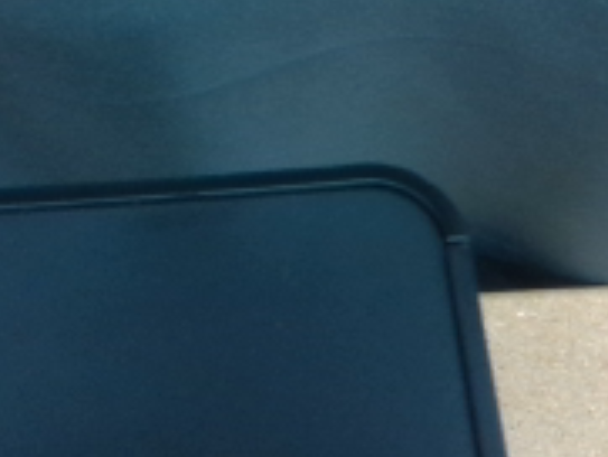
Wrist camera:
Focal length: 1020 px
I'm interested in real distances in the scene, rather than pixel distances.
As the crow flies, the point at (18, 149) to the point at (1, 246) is 8.0 in.
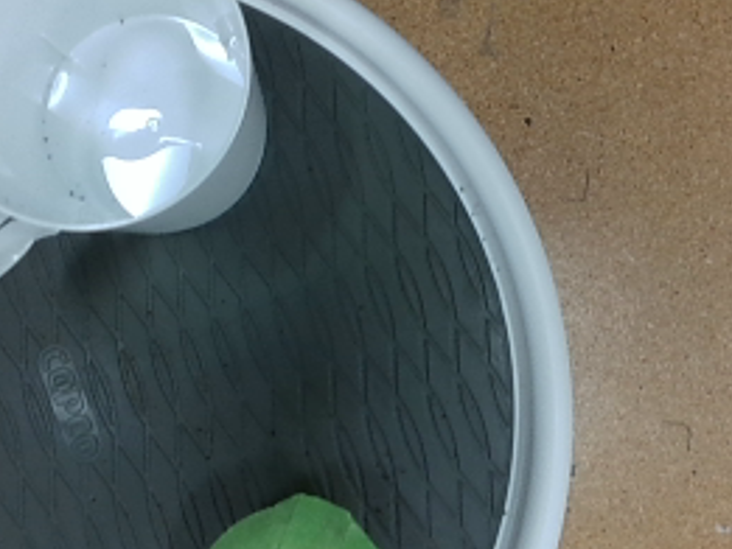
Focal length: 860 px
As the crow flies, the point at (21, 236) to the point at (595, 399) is 12.2 in.
